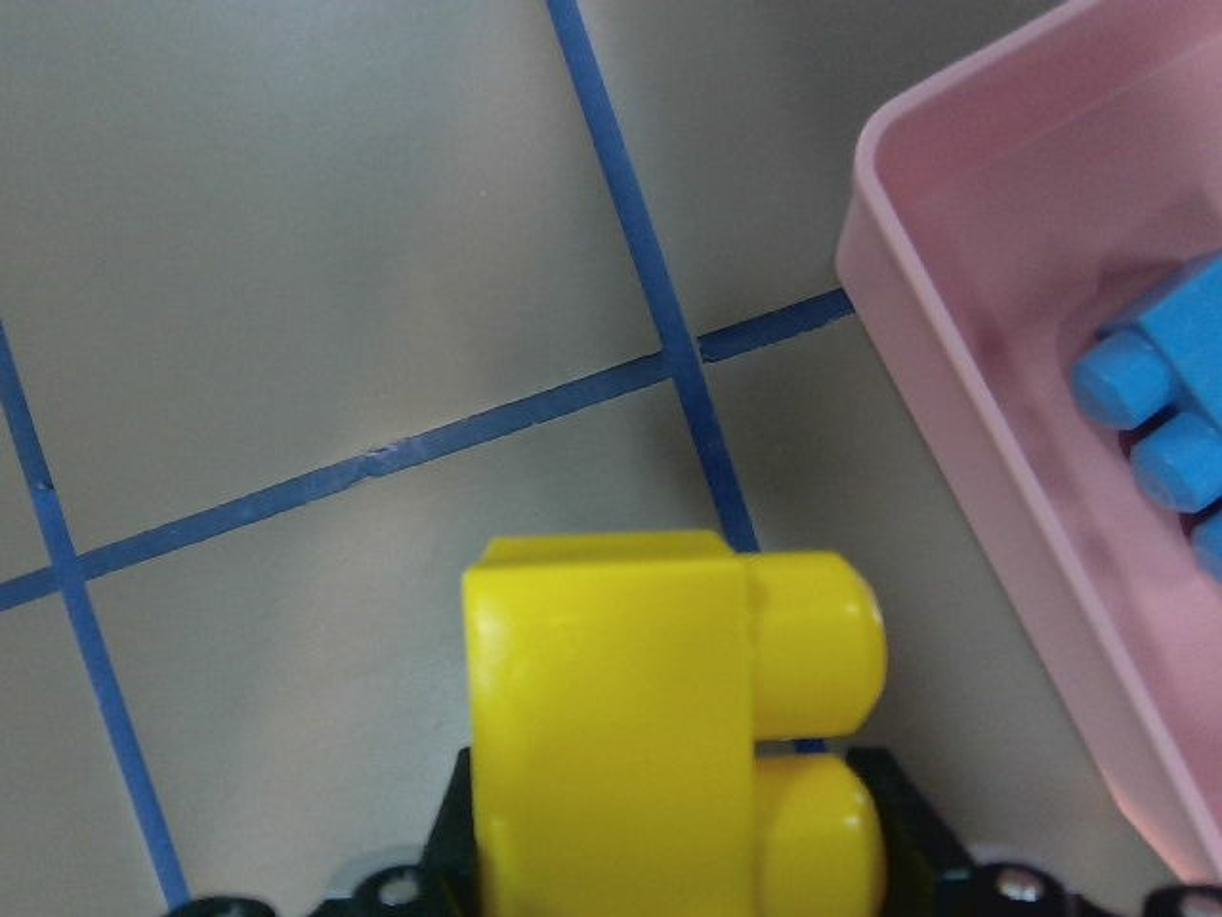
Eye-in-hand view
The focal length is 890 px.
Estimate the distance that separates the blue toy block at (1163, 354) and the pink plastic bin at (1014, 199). I get 7.0 cm.
